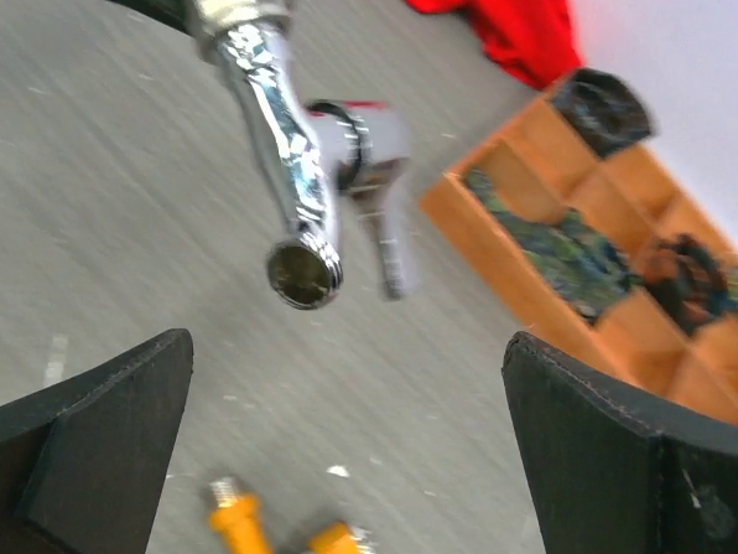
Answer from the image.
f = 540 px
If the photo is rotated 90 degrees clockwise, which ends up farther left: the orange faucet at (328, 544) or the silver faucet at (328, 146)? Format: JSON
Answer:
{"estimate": "the orange faucet"}
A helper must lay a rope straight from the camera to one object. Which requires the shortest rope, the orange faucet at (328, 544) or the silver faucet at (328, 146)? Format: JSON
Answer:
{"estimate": "the silver faucet"}
